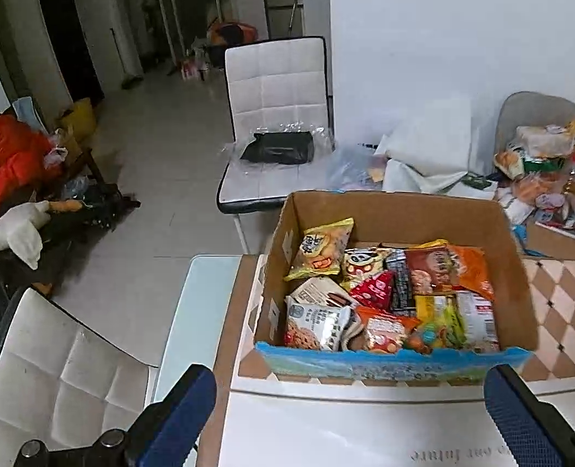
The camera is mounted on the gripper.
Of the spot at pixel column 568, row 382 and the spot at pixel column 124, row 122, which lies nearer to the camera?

spot at pixel column 568, row 382

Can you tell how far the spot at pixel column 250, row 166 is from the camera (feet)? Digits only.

4.2

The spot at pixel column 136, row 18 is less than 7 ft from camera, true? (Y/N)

N

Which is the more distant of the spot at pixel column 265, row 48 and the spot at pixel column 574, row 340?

spot at pixel column 265, row 48

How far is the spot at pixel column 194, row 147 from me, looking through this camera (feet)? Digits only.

7.7

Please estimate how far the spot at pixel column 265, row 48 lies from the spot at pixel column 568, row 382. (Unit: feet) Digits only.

4.5

